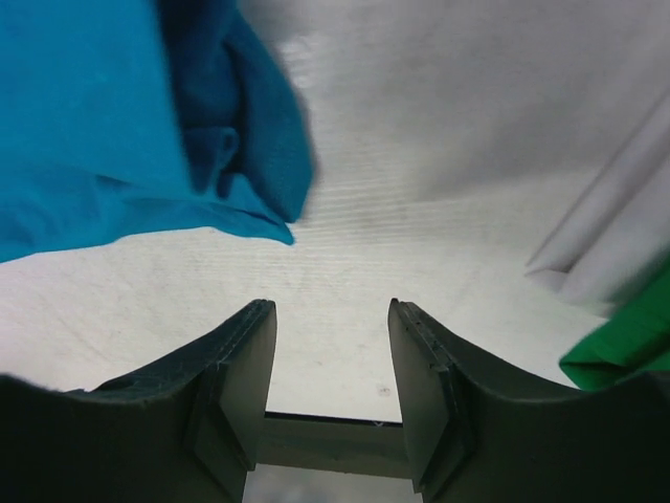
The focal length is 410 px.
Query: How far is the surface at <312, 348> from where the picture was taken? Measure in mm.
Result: ~273 millimeters
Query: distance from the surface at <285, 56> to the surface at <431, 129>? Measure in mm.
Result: ~56 millimeters
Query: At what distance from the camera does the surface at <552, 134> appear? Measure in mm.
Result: ~141 millimeters
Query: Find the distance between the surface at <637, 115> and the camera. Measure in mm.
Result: ~132 millimeters
